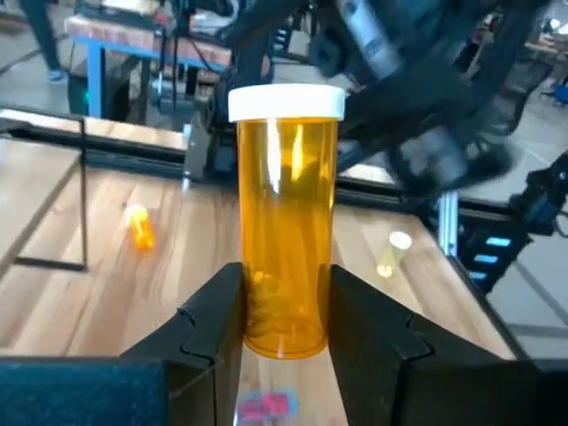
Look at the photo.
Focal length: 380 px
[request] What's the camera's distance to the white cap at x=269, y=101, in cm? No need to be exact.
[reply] I'd estimate 9 cm.
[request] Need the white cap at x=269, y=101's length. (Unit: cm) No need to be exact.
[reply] Around 3 cm long.
